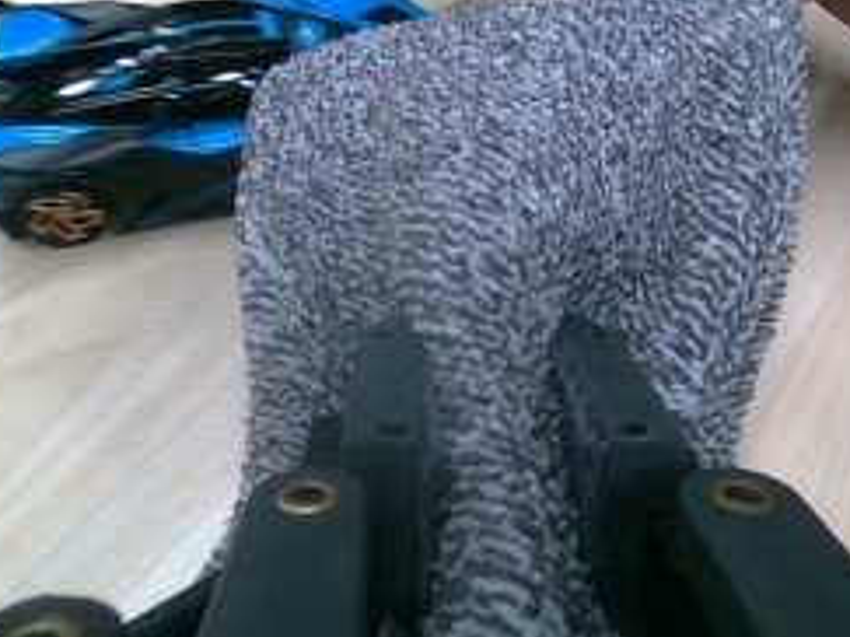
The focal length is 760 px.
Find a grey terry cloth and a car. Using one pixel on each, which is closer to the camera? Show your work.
Grey terry cloth: at (526, 159), depth ≈ 9.6 cm
Car: at (78, 99), depth ≈ 18.7 cm
Depths: 9.6 < 18.7
Closer to the camera: grey terry cloth
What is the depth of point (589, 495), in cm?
7.7
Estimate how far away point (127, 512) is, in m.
0.160
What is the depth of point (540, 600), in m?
0.076
